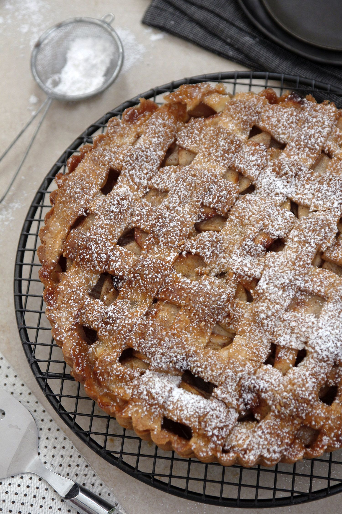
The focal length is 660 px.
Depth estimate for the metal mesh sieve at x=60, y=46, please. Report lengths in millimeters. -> 526 mm
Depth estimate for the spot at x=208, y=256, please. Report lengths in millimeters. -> 410 mm
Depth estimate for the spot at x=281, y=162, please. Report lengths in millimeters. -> 421 mm
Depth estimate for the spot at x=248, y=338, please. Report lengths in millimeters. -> 397 mm
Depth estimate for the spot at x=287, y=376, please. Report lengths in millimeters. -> 391 mm
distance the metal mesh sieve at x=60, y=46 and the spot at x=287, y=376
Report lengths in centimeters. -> 31.5 cm
